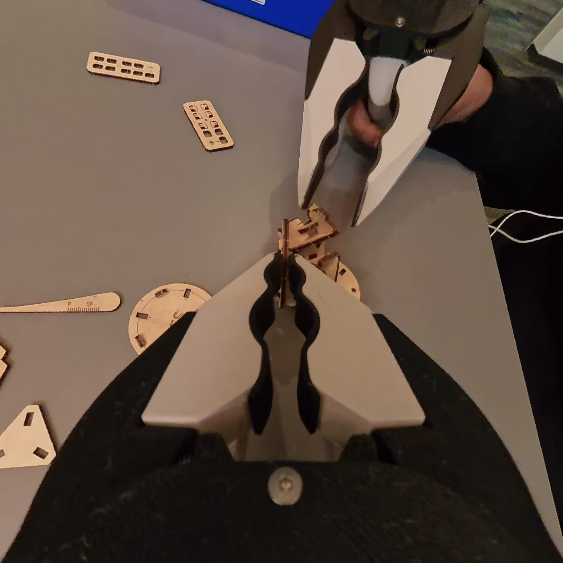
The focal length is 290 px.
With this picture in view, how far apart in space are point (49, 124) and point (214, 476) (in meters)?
0.272

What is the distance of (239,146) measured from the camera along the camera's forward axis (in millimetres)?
253

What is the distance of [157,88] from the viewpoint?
0.258 metres

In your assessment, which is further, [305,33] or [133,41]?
[305,33]

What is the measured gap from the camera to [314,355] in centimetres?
8.0

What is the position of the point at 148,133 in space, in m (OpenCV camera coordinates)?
(-0.105, -0.116, 0.236)

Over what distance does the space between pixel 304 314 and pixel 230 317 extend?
2.7 centimetres

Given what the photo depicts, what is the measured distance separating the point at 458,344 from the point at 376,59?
20.9 centimetres

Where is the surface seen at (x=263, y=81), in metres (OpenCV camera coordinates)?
(-0.017, -0.197, 0.295)

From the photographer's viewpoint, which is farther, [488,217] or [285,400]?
[488,217]

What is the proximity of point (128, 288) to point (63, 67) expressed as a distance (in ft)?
0.663

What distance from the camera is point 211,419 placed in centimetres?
6.5

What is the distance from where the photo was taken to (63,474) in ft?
0.182

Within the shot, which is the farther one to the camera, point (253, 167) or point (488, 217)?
point (488, 217)

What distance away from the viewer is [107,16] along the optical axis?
0.918 feet

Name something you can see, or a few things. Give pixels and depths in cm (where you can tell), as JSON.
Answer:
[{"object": "pointer stick", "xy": [62, 306], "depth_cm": 16.8}, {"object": "small wooden assembly", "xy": [309, 232], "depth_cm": 17.0}, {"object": "white cable", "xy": [545, 228]}, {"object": "grey table", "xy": [92, 202], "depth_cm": 20.2}, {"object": "lettered wooden disc", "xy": [164, 315], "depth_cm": 17.9}]

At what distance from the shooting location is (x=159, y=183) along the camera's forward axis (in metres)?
0.220

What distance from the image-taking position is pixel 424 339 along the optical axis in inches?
8.52
